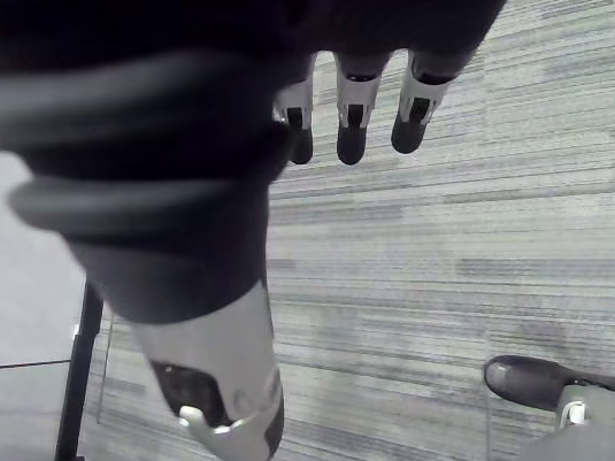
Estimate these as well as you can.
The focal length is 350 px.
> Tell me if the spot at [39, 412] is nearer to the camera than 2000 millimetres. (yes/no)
yes
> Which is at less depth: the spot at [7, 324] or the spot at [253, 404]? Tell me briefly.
The spot at [253, 404] is nearer the lens.
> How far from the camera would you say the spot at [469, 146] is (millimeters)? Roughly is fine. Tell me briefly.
I'd say 622 millimetres.
